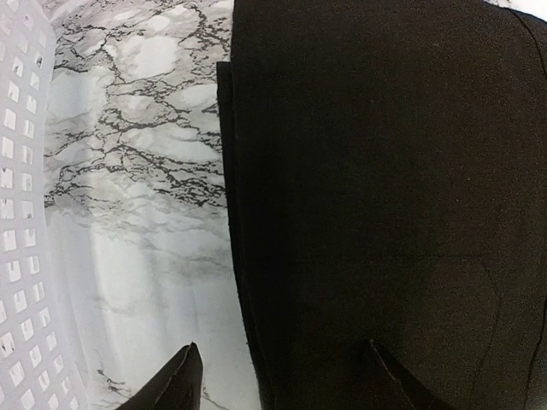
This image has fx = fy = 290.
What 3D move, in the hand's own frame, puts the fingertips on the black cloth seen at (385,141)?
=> 3.9 cm to the right, 6.9 cm up, 4.0 cm forward.
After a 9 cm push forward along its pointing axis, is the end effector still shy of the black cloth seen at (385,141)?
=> No.
